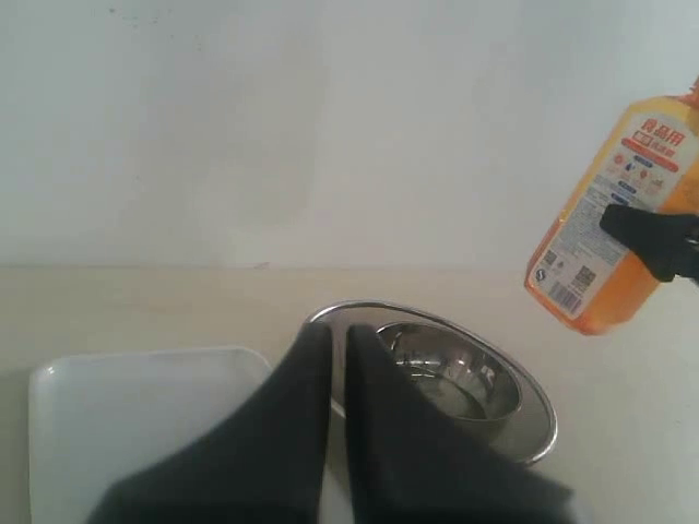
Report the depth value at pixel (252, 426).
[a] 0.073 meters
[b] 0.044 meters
[a] 0.073 meters

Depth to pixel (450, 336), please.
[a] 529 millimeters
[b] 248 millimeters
[a] 529 millimeters

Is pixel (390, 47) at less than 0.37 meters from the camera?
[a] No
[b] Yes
[a] No

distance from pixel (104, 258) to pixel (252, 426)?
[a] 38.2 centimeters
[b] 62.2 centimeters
[b] 62.2 centimeters

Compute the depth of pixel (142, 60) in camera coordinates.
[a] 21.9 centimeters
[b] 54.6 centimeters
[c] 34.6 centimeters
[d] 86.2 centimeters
[b] 54.6 centimeters

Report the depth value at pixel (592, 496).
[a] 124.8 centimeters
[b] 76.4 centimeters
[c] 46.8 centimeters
[c] 46.8 centimeters

